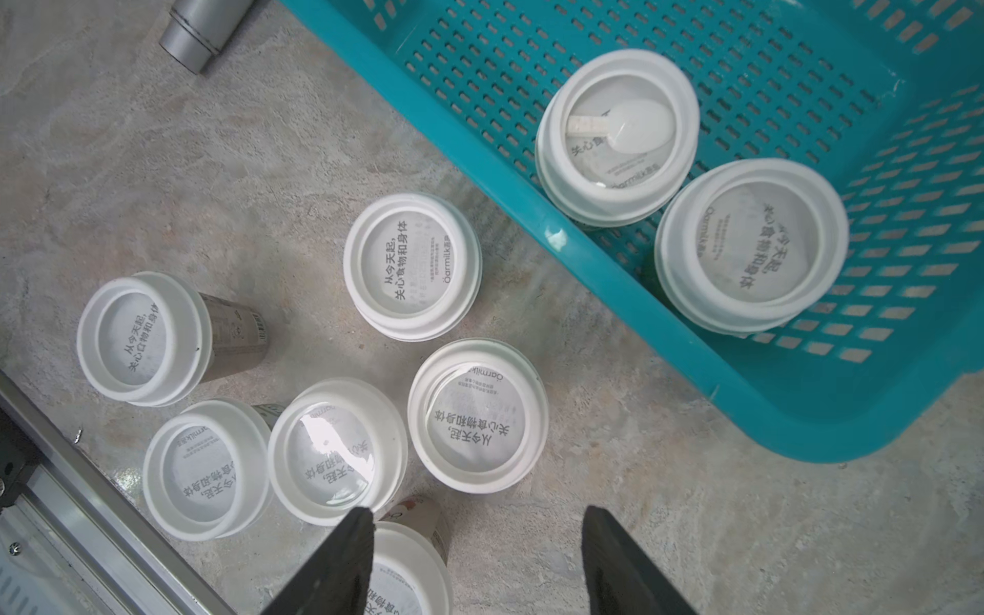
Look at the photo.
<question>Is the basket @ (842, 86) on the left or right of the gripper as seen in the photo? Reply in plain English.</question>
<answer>With the gripper as reference, the basket @ (842, 86) sits to the right.</answer>
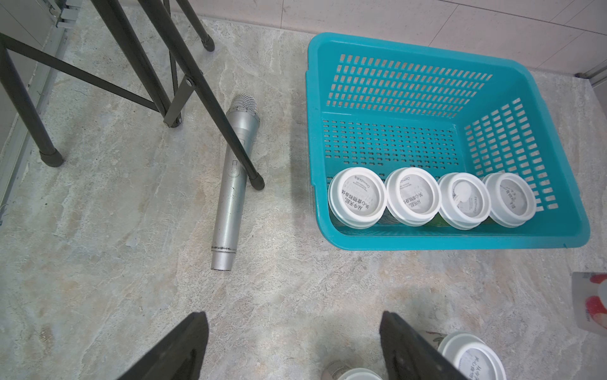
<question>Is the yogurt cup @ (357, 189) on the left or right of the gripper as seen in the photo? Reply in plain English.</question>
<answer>With the gripper as reference, the yogurt cup @ (357, 189) sits to the right.</answer>
